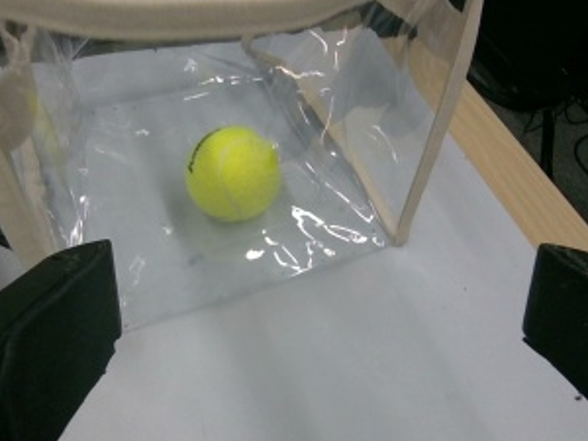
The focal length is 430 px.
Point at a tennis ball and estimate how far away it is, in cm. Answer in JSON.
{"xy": [232, 171], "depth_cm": 27.8}
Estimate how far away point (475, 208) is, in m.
0.371
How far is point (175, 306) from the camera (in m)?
0.284
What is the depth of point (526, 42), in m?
1.367
